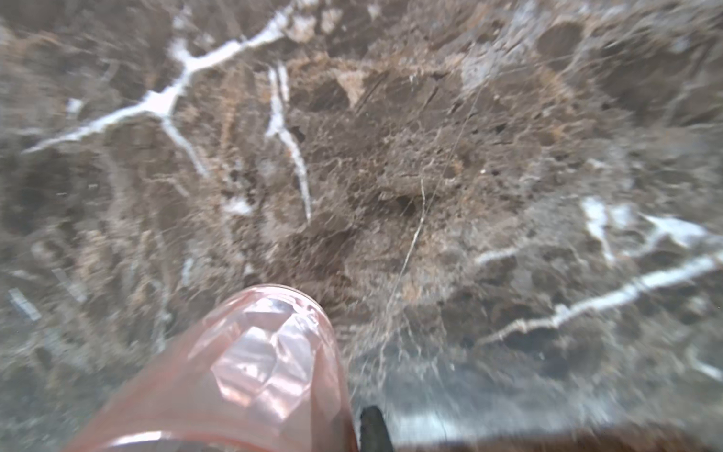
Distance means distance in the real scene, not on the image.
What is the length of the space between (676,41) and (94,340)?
32.1cm

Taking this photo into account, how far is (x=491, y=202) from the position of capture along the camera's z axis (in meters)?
0.143

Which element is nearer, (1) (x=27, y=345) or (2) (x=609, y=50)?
(2) (x=609, y=50)

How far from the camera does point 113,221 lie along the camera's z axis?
185 millimetres

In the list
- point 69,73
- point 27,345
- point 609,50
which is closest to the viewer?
point 609,50

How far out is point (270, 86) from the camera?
0.523 ft

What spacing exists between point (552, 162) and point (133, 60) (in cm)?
21.3

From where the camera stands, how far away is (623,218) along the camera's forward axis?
13.3 centimetres

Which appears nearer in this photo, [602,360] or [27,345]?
[602,360]

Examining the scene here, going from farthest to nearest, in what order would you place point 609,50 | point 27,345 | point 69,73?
point 27,345 → point 69,73 → point 609,50

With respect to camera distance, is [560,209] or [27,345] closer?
[560,209]

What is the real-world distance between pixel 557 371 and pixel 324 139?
0.145 m

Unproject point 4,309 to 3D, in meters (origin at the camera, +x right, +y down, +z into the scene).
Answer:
(-0.240, 0.052, 0.208)

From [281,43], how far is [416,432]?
7.44 inches

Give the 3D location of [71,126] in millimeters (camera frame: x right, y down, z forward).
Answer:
(-168, -53, 185)

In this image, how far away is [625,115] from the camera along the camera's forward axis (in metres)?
0.131

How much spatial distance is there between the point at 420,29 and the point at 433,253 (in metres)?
0.092

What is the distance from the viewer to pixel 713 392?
0.429 feet

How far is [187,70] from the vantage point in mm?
168

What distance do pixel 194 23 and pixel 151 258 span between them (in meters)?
0.119

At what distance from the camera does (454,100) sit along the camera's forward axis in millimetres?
143

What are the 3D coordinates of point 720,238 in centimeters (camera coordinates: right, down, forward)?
(13.9, 0.5, 12.7)

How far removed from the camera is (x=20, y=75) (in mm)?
190
